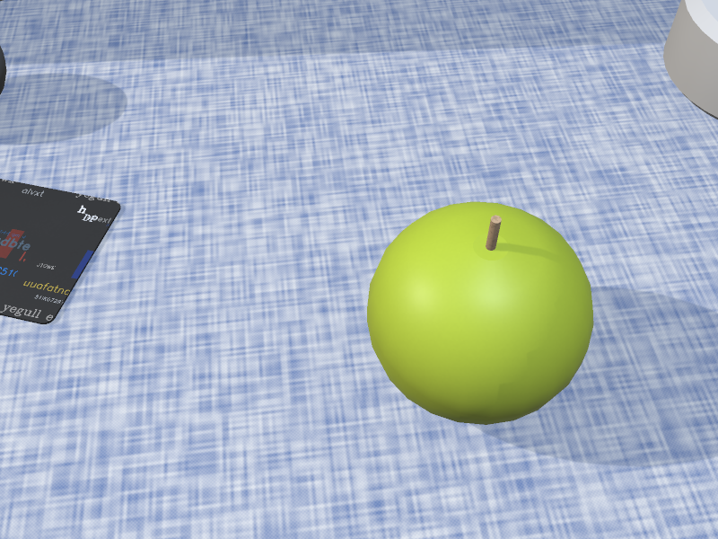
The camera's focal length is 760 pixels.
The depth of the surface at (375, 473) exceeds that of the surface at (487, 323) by 3.1cm.
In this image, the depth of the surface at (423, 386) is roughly 19.2cm.
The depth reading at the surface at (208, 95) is 31.0cm.
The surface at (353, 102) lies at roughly 30.7cm from the camera.
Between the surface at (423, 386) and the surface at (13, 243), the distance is 15.6cm.
